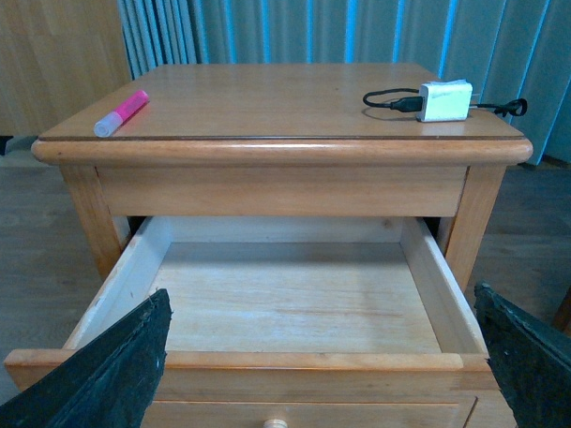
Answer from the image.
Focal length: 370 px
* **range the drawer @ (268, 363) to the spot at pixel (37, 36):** 1537mm
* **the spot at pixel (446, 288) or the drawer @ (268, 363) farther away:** The spot at pixel (446, 288)
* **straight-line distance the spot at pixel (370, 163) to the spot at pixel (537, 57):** 1422mm
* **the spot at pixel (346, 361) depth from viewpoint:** 255mm
